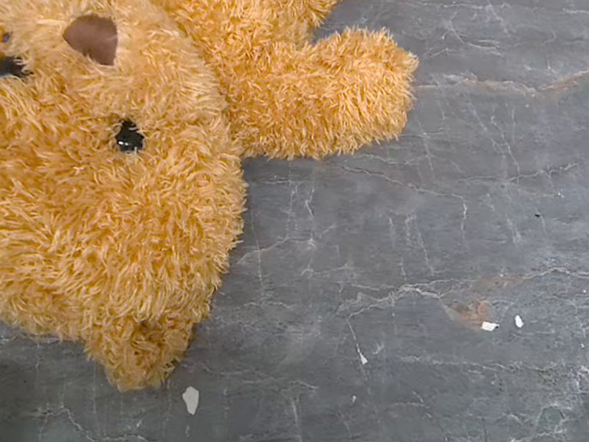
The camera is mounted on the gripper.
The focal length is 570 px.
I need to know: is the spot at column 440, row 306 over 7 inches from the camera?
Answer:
Yes.
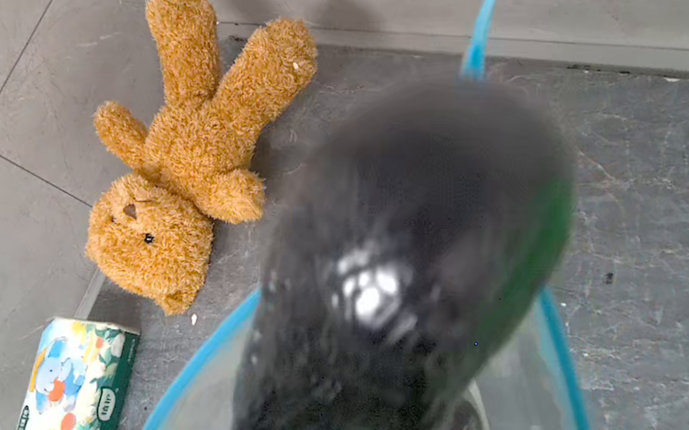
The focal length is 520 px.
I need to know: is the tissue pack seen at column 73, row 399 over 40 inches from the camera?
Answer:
No.
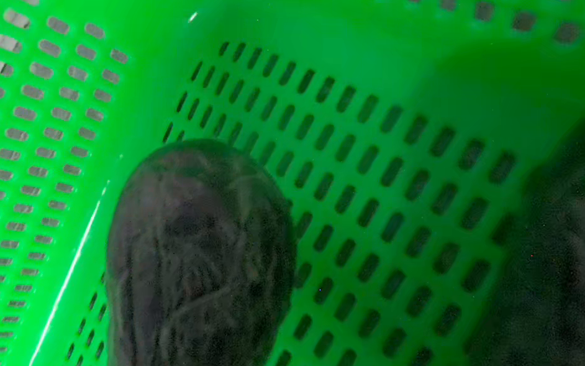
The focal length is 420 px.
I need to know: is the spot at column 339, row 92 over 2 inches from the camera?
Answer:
Yes.
